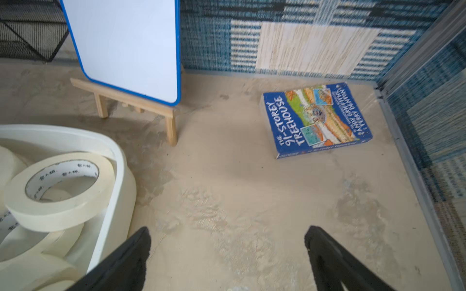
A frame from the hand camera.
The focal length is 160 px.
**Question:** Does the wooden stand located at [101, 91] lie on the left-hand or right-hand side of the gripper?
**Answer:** Left

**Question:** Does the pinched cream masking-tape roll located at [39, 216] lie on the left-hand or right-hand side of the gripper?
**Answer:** Left

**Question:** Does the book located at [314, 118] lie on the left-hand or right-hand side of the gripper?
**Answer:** Right

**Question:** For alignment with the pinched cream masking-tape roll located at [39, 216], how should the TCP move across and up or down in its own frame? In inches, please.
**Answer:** Left by 9.4 in, down by 3.1 in

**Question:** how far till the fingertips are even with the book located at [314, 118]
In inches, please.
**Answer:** 10.4 in

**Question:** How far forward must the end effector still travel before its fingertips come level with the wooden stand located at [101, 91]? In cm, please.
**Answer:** 24.2 cm

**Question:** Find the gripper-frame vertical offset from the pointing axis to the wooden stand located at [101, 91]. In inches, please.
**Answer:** Up by 1.4 in

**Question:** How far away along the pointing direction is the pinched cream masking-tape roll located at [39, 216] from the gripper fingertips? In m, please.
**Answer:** 0.079 m

